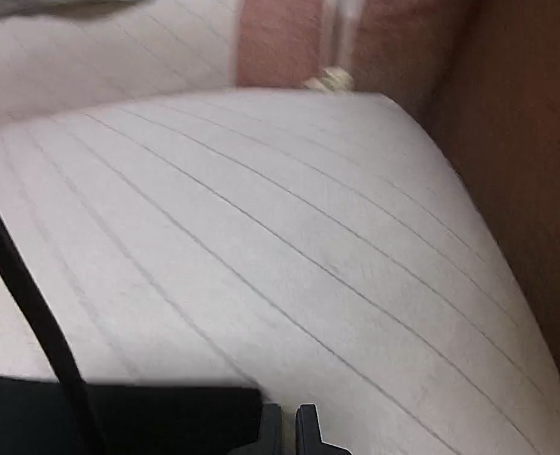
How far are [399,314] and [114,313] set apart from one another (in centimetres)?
14.1

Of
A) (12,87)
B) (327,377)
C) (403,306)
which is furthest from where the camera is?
(12,87)

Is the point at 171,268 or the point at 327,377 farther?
the point at 171,268

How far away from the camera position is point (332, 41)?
0.437m

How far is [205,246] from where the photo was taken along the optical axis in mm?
206

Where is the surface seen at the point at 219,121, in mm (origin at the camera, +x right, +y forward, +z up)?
(-56, 349, 103)

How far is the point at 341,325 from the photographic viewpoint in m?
0.168

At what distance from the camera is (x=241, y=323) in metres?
0.165

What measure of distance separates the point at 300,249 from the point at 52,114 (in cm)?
43.9

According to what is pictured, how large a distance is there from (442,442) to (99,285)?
7.16 inches

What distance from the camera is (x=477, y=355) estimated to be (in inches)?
6.23

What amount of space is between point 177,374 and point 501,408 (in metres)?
0.148

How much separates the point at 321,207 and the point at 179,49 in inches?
12.17

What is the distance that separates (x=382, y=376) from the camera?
0.479ft

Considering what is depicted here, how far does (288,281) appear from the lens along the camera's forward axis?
18.8 centimetres

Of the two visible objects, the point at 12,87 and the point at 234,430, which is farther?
the point at 12,87

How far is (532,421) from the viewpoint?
0.130 meters

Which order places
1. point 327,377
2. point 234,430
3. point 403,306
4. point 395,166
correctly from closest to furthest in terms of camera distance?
point 234,430 → point 327,377 → point 403,306 → point 395,166

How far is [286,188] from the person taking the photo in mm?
256

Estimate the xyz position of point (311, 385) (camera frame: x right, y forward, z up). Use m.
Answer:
(0.013, 0.141, -0.064)

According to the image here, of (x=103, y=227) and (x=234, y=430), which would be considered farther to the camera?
(x=103, y=227)

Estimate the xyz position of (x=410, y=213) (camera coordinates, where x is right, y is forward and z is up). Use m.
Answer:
(0.088, 0.247, 0.012)

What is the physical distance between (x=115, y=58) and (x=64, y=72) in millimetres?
78
